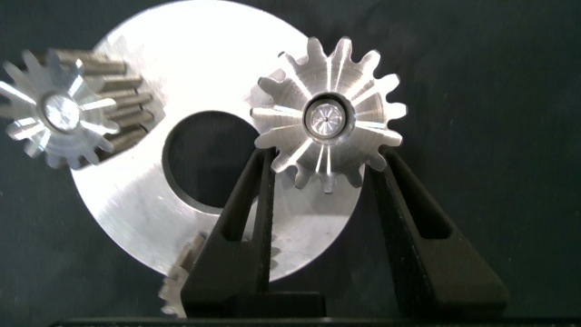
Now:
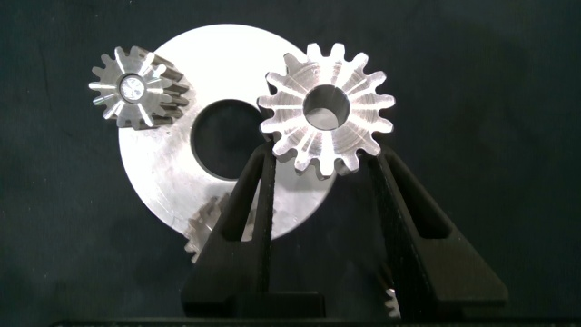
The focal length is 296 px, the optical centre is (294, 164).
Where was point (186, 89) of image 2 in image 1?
[148, 99]
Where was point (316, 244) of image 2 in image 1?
[329, 283]
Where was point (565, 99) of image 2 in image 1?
out of view
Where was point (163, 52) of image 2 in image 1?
[113, 46]
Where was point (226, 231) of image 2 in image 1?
on the gripper
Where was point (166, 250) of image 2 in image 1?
[149, 286]
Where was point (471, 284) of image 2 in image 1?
on the gripper
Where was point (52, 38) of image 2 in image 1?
out of view
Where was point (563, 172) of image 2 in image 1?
out of view
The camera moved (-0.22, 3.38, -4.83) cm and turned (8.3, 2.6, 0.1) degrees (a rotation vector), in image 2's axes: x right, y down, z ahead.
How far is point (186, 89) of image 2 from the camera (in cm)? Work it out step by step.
Match in image 1: (148, 99)
Lens distortion: small
Without the rotation = (148, 99) rotated by (-8.3, -2.6, -0.1) degrees = (134, 142)
Shift in y = 142 - 89 = 53 px
Pixels from centre = 142 - 164 = -22 px
Depth = (focal length * move down - pixels from centre * move ahead) / shift = (296 * 3.38 - (-22) * (-4.83)) / 53 = (1000.48 - 106.26) / 53 = 894.22 / 53 = 16.9 cm
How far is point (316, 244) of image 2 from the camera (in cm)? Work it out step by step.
Match in image 1: (329, 283)
Lens distortion: small
Without the rotation = (329, 283) rotated by (-8.3, -2.6, -0.1) degrees = (318, 336)
Shift in y = 336 - 244 = 92 px
Pixels from centre = 336 - 164 = 172 px
Depth = (focal length * move down - pixels from centre * move ahead) / shift = (296 * 3.38 - 172 * (-4.83)) / 92 = (1000.48 - (-830.76)) / 92 = 1831.24 / 92 = 19.9 cm
